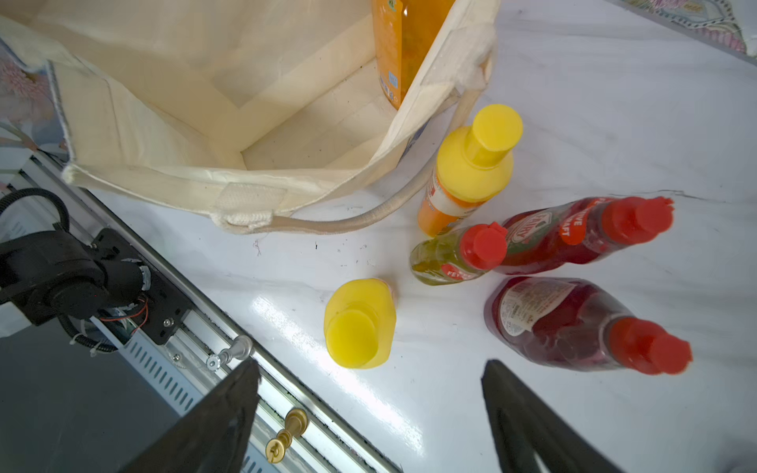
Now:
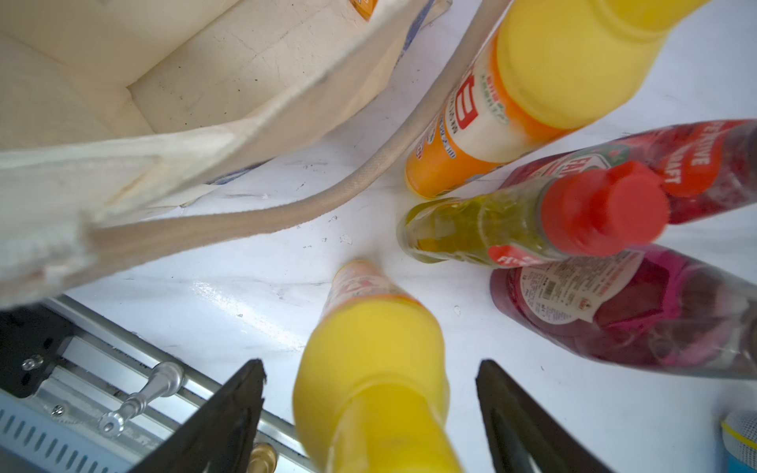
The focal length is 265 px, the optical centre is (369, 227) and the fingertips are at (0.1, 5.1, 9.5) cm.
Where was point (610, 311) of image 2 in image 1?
[542, 324]
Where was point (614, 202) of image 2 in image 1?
[475, 242]
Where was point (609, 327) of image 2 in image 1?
[538, 334]
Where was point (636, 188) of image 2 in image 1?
[488, 236]
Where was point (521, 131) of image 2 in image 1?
[453, 201]
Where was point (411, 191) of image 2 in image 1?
[420, 231]
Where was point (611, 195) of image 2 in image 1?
[475, 238]
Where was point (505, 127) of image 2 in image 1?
[447, 198]
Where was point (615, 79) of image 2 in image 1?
[483, 184]
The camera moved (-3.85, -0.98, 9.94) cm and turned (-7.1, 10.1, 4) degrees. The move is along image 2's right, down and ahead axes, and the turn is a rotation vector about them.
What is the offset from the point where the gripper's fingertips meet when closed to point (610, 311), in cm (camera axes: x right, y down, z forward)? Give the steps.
In image 1: (542, 324)
Lens distortion: small
With the camera's turn undone = (542, 324) rotated by (7.1, -10.1, -4) degrees = (482, 272)
Disparity in x = 482 − 610 = -128 px
Pixels from centre = 482 − 369 = 113 px
Depth = (focal length × move right − pixels from centre × move ahead) / disparity = (265 × (-3.85) − 113 × 9.94) / (-128) = (-1020.25 − 1123.22) / (-128) = -2143.47 / (-128) = 16.7 cm
Right of the camera ≈ 15.2 cm
Down from the camera ≈ 5.0 cm
Offset = (right, down, depth) − fingertips = (15.2, 5.0, 16.7) − (0.1, 5.1, 9.5) = (15.1, -0.1, 7.2) cm
Is that point where the fingertips would close? no
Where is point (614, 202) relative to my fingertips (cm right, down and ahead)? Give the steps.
In image 1: (475, 242)
Lens distortion: small
With the camera's turn undone = (475, 242) rotated by (7.1, -10.1, -4) degrees = (424, 204)
Disparity in x = 424 − 614 = -190 px
Pixels from centre = 424 − 369 = 55 px
Depth = (focal length × move right − pixels from centre × move ahead) / disparity = (265 × (-3.85) − 55 × 9.94) / (-190) = (-1020.25 − 546.7) / (-190) = -1566.95 / (-190) = 8.2 cm
Right of the camera = (x − centre x) × depth / focal length = (614 − 369) × 8.2 / 265 = 7.6 cm
Down from the camera = (y − centre y) × depth / focal length = (202 − 227) × 8.2 / 265 = -0.8 cm
Offset = (right, down, depth) − fingertips = (7.6, -0.8, 8.2) − (0.1, 5.1, 9.5) = (7.5, -5.9, -1.3) cm
Is that point where the fingertips would close? no
